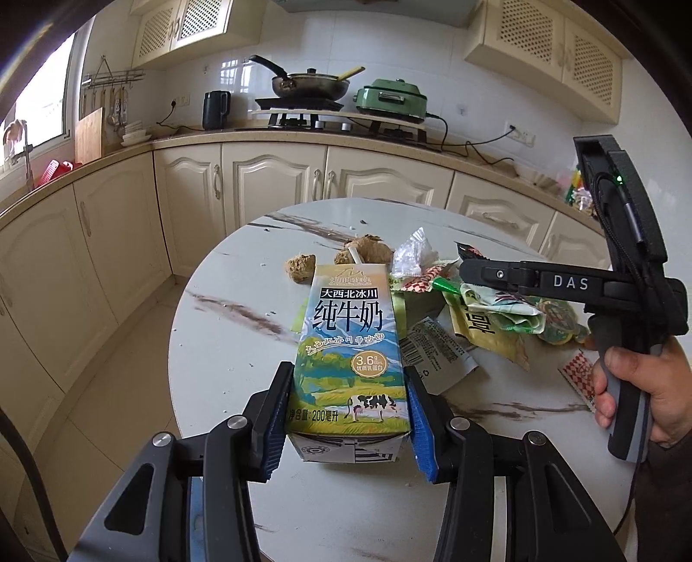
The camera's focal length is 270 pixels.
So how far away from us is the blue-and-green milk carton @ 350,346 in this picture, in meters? 0.120 m
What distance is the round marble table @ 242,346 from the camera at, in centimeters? 19.8 cm
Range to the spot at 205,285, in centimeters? 24.6 cm
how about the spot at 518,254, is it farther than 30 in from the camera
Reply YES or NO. NO
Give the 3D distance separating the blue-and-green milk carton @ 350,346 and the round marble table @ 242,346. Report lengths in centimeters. 11.2 cm
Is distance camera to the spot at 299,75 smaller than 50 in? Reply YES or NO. YES
